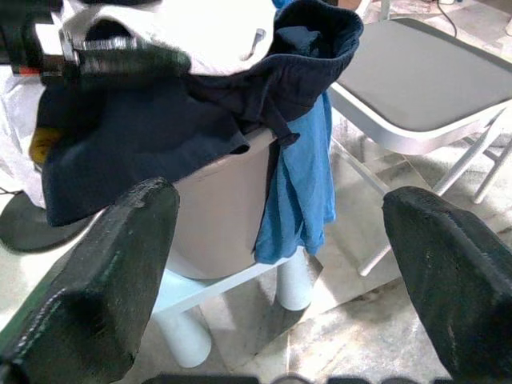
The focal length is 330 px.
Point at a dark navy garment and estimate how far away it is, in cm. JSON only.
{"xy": [166, 128], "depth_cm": 24.1}
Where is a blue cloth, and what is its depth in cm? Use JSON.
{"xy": [299, 207], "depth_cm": 37.0}
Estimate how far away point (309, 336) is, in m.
0.714
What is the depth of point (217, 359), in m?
0.702
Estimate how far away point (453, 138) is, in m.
0.531
